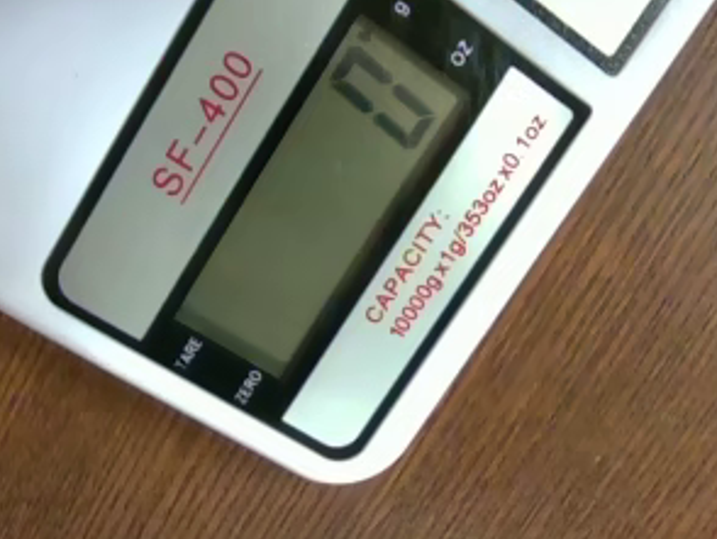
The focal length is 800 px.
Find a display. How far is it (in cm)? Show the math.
Position in the image: (376, 123)
Opposite edges: (233, 349), (416, 58)
Apparent span = √((416 − 233)² + (349 − 58)²) = 344 px
True span ≈ 5.1 cm
Distance = focal length × true span ÷ apparent span = 800 × 5.1 ÷ 344 = 11.9 cm
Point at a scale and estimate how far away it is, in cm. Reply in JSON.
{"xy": [235, 152], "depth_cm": 11.5}
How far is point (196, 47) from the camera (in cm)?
11.0
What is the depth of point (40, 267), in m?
0.115
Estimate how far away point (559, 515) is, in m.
0.151
